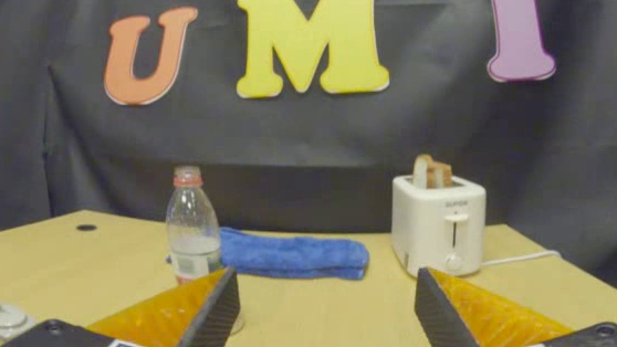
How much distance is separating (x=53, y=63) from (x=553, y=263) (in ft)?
5.439

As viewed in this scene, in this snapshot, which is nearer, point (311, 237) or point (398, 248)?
point (398, 248)

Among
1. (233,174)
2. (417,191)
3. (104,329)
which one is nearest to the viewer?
(104,329)

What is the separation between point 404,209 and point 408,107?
255 mm

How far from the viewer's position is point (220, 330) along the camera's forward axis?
0.124m

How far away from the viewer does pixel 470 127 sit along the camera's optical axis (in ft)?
2.177

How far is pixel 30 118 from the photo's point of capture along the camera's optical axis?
3.331ft

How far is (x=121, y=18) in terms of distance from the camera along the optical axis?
3.185 feet

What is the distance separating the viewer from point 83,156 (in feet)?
3.362

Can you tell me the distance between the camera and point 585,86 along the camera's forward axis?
554mm

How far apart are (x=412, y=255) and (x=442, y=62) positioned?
43.8 centimetres

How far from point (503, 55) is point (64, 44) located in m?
1.457

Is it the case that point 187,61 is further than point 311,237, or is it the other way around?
point 187,61

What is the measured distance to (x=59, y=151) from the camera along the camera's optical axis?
1.062 metres

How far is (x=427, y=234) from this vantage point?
0.505 m

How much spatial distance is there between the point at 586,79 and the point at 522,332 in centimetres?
74.0

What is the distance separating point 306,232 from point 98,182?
0.705 m

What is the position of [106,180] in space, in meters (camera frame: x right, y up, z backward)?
(-0.636, -0.050, -0.994)

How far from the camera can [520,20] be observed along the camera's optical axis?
0.580 m

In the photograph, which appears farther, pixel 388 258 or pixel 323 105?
pixel 323 105

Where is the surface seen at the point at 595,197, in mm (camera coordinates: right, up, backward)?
(610, -90, -582)

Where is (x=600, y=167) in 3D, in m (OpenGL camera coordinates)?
(0.617, -0.016, -0.568)

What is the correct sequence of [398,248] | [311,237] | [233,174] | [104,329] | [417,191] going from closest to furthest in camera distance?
[104,329], [417,191], [398,248], [311,237], [233,174]
